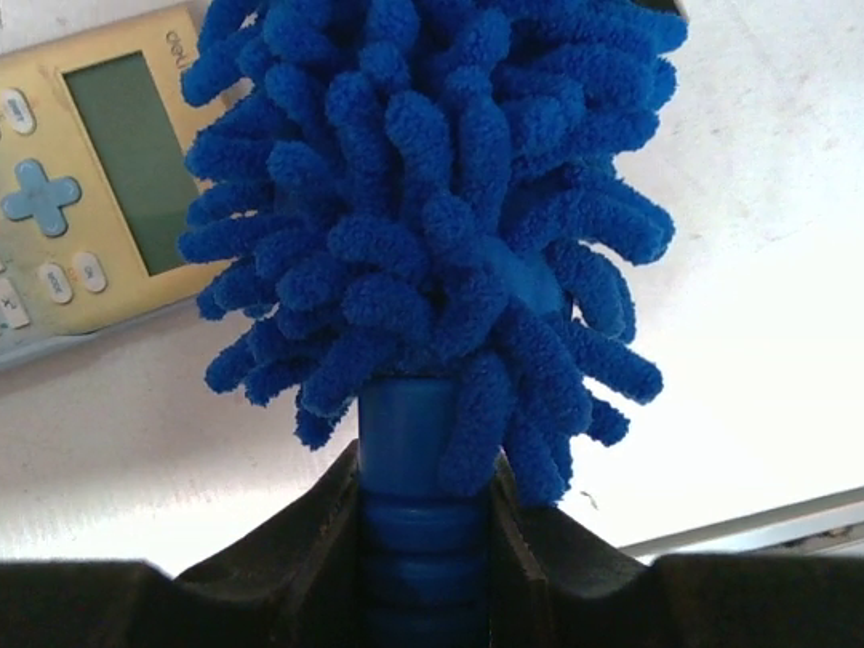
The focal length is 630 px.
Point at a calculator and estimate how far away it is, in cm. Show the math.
Pixel: (58, 189)
Endpoints: (22, 52), (93, 336)
Size in pixels = √((93 - 22)² + (336 - 52)²) = 293 px
Real size ≈ 8.0 cm
Distance = focal length × real size / size in pixels = 630 × 8.0 / 293 = 17.2 cm
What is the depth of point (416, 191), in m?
0.097
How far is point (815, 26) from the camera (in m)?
0.228
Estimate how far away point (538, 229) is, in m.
0.102
